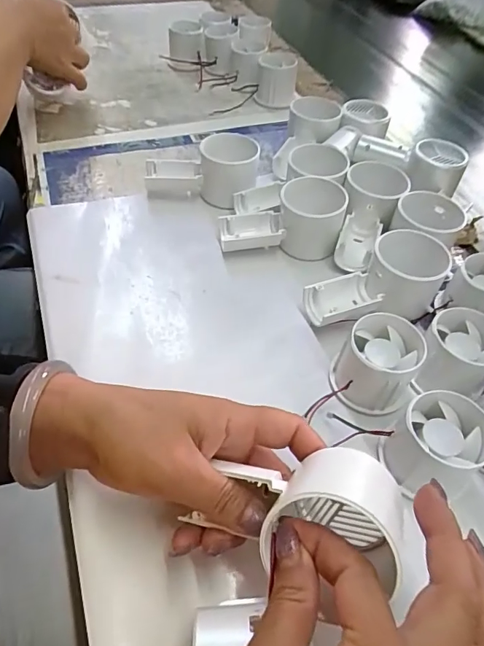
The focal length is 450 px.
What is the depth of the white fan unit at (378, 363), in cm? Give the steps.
Edge pixels: (401, 317), (354, 410)
True size: about 7.4 cm
Apparent size = sqrt((401 - 354)^2 + (410 - 317)^2) = 104 px
Depth = focal length * true size / apparent size = 450 * 7.4 / 104 = 32.0 cm
